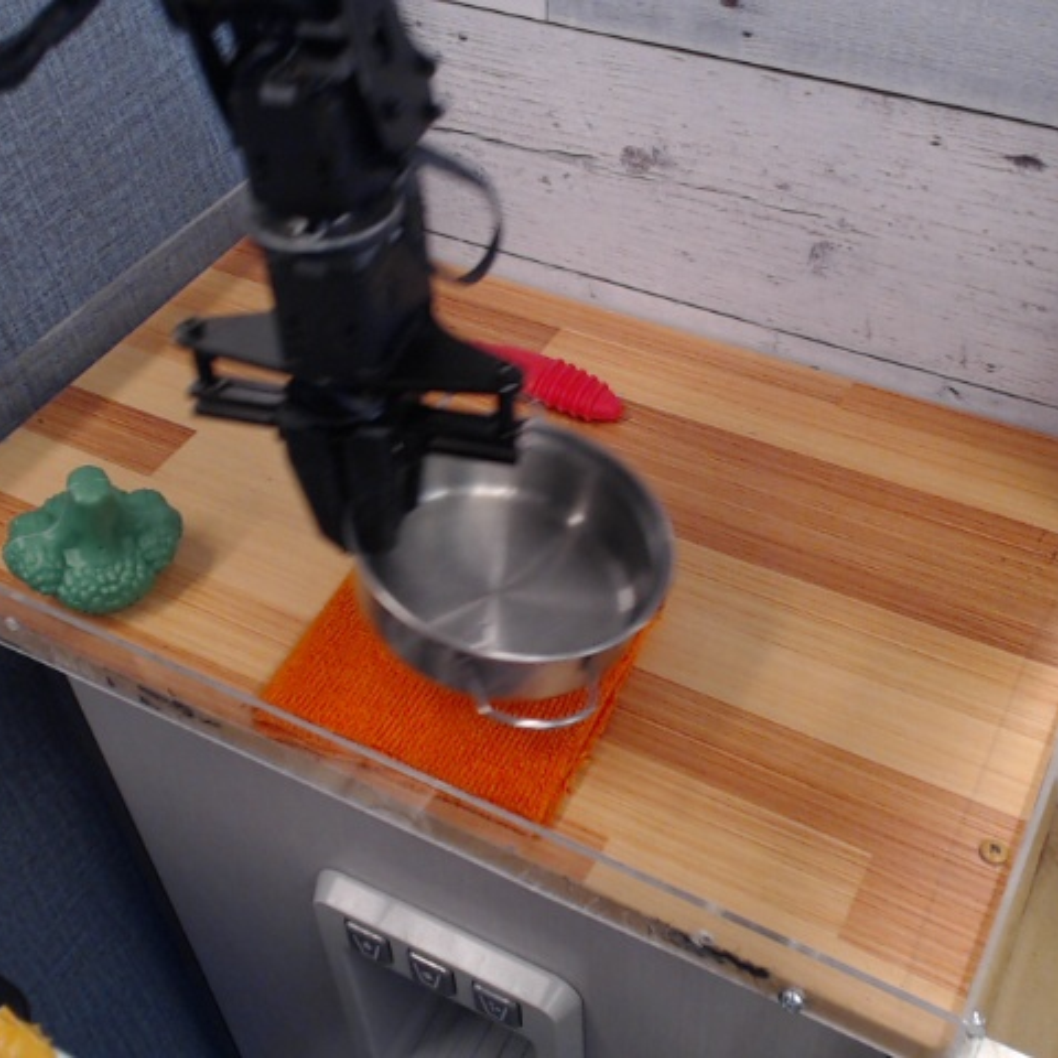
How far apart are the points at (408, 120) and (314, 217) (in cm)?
3.3
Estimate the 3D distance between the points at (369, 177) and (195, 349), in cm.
8.0
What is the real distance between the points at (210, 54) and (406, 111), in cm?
4.7
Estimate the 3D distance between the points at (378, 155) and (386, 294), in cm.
4.0
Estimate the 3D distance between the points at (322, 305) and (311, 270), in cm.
1.0
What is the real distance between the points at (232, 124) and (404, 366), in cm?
7.6
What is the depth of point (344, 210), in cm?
32.7
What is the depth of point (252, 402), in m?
0.387
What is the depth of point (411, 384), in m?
0.361
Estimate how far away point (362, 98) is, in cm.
30.9
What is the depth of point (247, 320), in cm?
38.3
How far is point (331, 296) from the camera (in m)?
0.346
